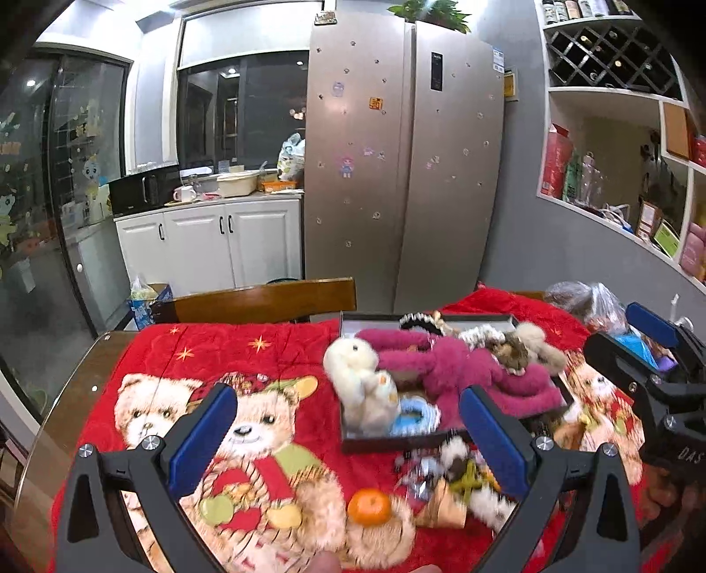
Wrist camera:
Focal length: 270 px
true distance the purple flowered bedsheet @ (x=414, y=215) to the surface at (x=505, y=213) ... Not in frame
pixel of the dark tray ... (x=397, y=443)
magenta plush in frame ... Yes
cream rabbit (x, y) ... (x=358, y=375)
